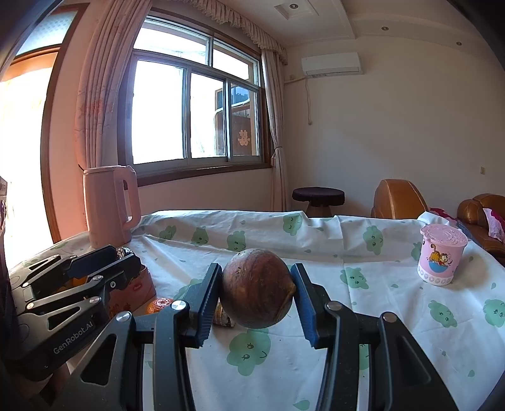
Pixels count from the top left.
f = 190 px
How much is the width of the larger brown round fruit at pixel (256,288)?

approx. 39 millimeters

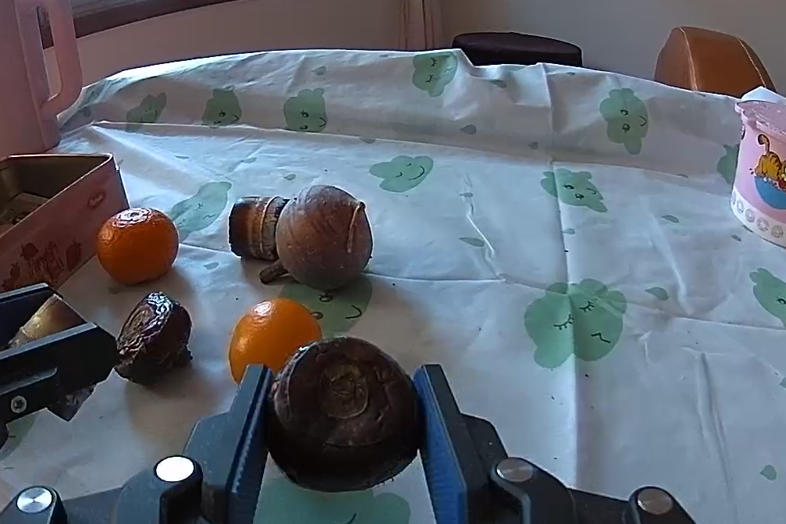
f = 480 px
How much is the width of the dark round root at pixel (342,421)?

approx. 33 millimeters

